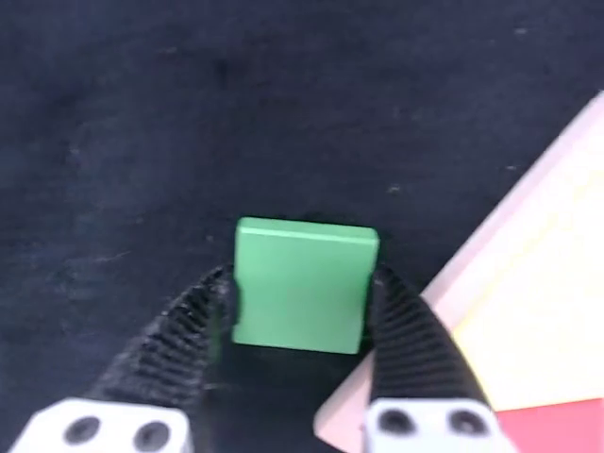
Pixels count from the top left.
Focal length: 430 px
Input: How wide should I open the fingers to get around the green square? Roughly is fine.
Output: 35 mm
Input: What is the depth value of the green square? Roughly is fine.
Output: 112 mm
